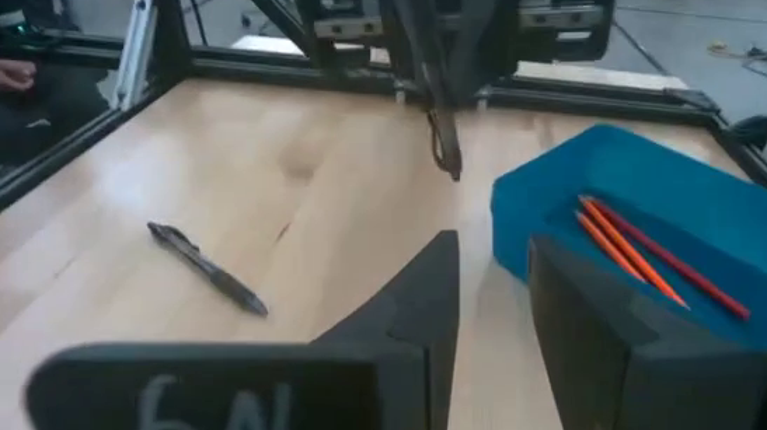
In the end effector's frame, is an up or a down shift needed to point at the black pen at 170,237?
down

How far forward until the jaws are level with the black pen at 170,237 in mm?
223

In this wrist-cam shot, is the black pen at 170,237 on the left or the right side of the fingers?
left

